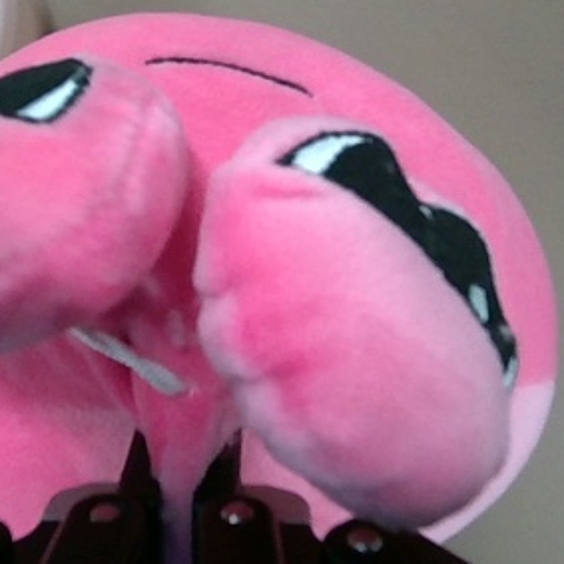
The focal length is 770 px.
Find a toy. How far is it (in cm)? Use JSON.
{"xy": [186, 230], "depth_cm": 12.7}
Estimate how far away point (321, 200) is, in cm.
11.4
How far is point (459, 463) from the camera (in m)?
0.10
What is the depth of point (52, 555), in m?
0.11
